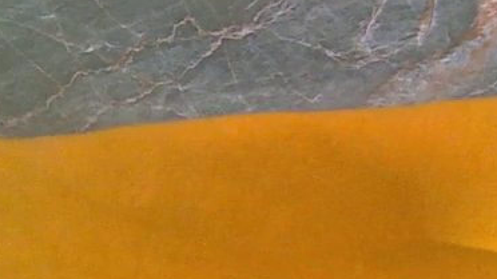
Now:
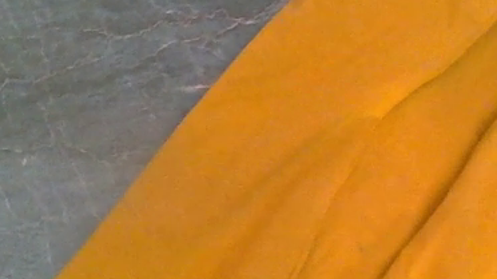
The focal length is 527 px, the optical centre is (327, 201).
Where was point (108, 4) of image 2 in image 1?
out of view
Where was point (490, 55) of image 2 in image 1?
out of view
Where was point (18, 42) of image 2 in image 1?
out of view
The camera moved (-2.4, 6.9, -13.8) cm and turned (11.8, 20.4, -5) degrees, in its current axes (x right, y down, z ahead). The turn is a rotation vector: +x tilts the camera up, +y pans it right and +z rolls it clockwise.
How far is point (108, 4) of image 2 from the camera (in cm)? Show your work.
In image 1: out of view, so can't triangulate
Estimated depth ≈ 23.5 cm
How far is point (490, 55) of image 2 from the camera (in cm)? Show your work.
In image 1: out of view, so can't triangulate
Estimated depth ≈ 28.8 cm
